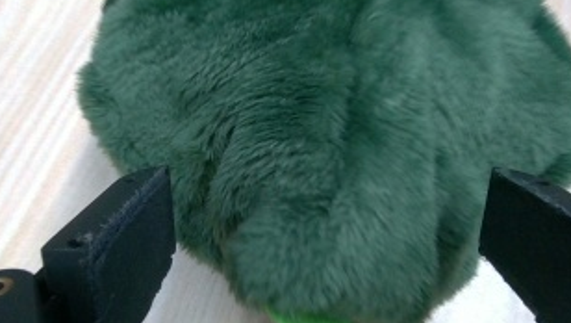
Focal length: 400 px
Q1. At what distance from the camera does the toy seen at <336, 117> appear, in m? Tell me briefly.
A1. Around 0.105 m.

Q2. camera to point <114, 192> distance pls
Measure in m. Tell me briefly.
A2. Point <114, 192> sits about 0.081 m away.

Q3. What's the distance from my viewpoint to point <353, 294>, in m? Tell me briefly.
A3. 0.094 m, roughly.

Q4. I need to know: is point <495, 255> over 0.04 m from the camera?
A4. yes

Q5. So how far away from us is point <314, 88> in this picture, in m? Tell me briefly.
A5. 0.107 m from the camera.

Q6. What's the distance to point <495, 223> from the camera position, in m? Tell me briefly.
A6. 0.087 m from the camera.

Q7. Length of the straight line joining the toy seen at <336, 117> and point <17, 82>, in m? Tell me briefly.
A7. Roughly 0.154 m in a straight line.

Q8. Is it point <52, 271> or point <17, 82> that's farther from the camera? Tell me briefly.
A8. Point <17, 82> is farther.

